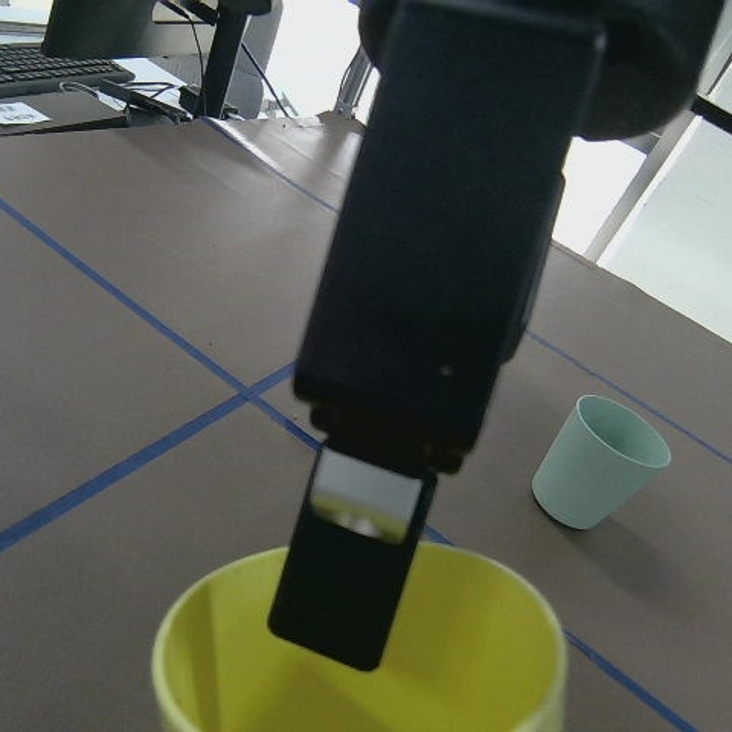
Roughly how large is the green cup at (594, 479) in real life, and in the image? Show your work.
True size ≈ 10.1 cm
Endpoints: (566, 526), (634, 414)
Size in pixels = sqrt((634 - 566)^2 + (526 - 414)^2) = 131 px
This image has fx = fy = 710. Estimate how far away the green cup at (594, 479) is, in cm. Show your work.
Distance from the camera = focal length * true size / size in pixels = 710 * 10.1 / 131 = 54.7 cm
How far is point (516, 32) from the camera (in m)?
0.10
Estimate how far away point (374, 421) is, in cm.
10.2
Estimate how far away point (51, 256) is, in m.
0.58
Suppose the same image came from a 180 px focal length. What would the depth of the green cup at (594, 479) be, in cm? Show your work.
Distance from the camera = focal length * true size / size in pixels = 180 * 10.1 / 131 = 13.9 cm
